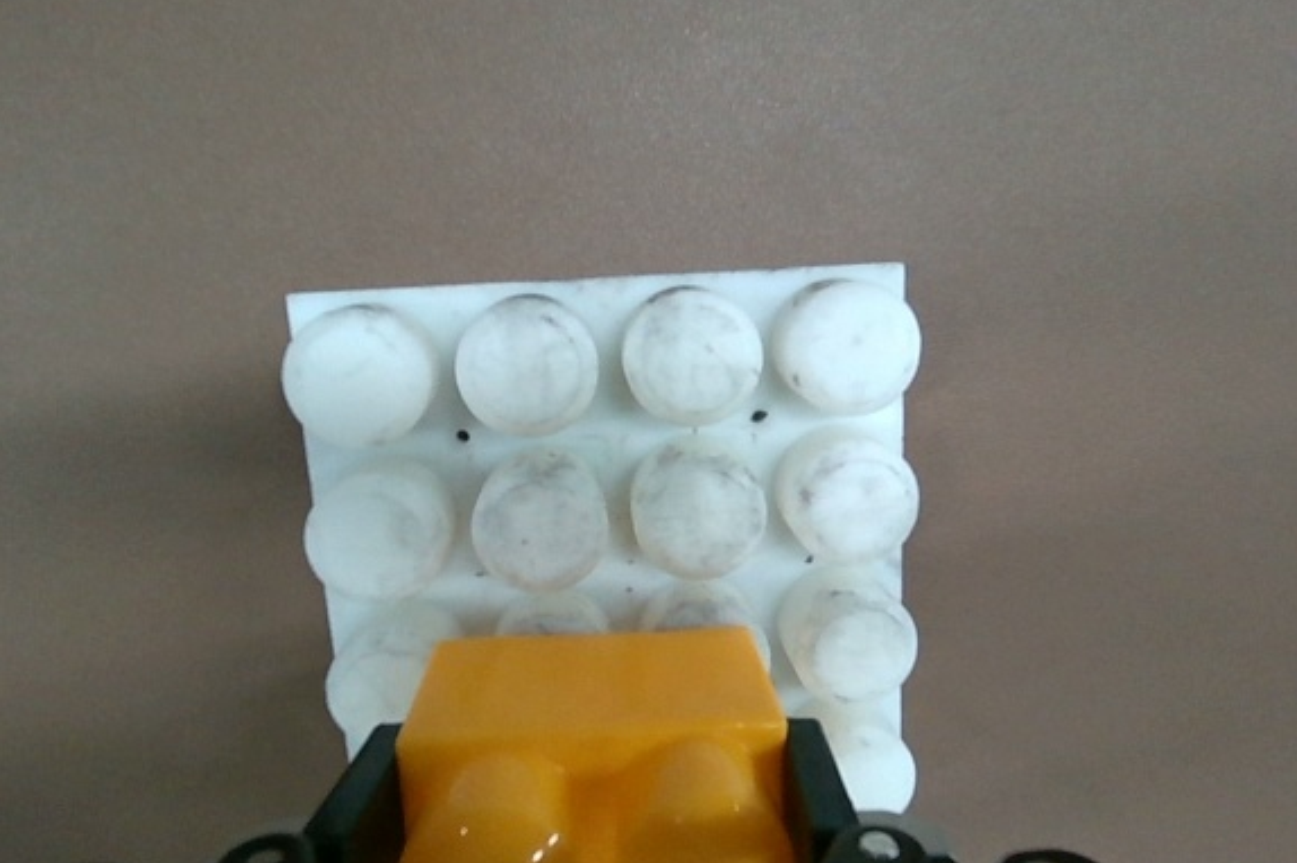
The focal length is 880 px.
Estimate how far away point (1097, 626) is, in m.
0.210
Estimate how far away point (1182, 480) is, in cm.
20.5
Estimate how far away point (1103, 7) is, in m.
0.183
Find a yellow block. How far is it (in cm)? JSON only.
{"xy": [597, 782], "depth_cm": 13.4}
